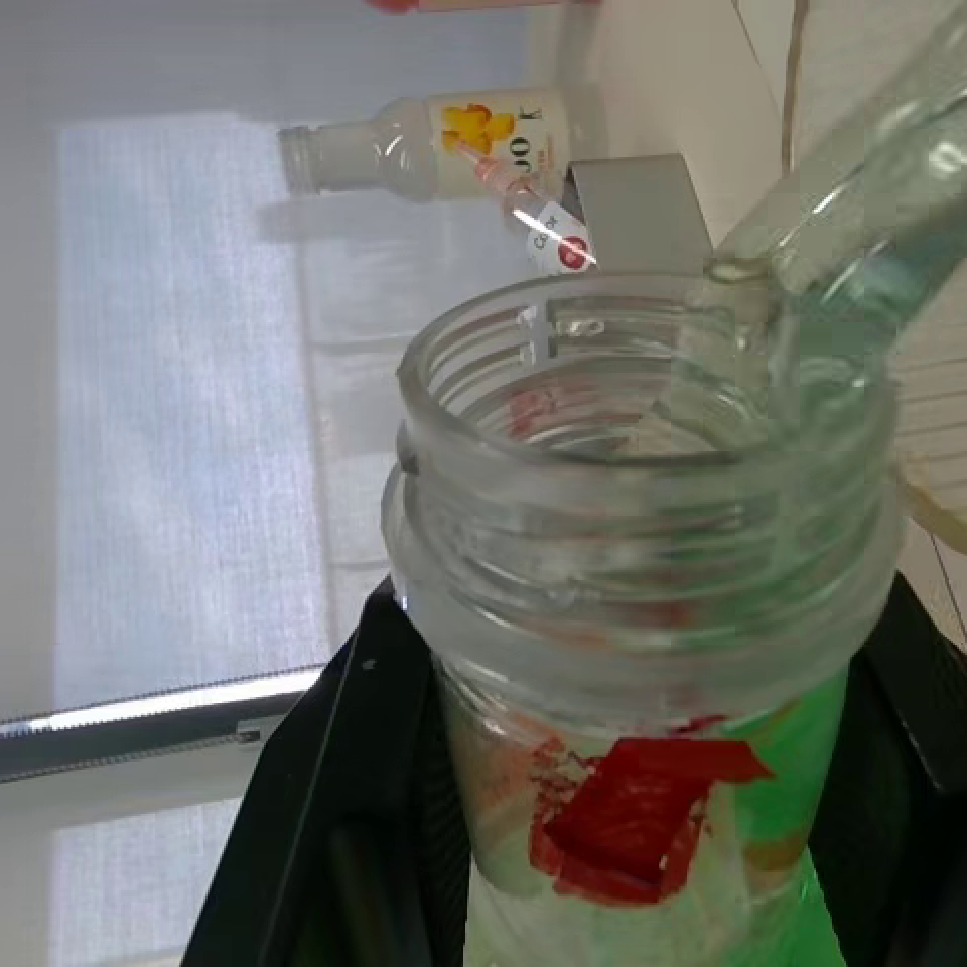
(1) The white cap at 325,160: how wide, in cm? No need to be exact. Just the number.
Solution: 4
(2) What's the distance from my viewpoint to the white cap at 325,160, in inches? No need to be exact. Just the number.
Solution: 19
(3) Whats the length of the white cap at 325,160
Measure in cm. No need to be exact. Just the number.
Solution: 6
